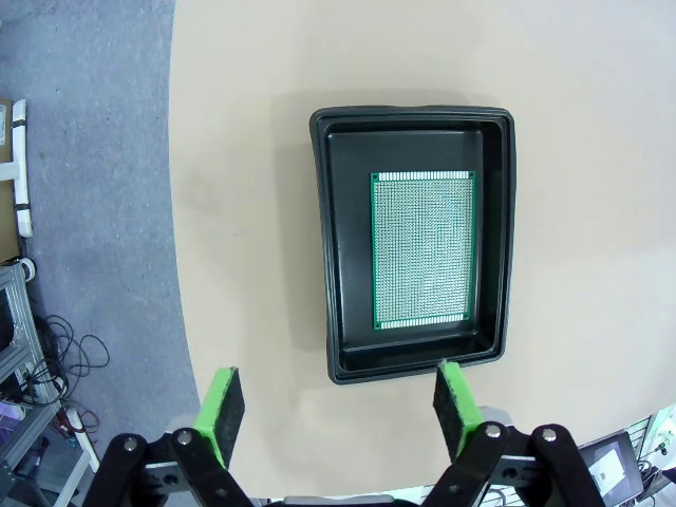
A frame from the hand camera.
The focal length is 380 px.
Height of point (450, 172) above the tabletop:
0 millimetres.
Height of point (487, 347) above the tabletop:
27 millimetres.
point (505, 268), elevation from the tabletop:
30 millimetres.
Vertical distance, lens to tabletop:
266 millimetres.
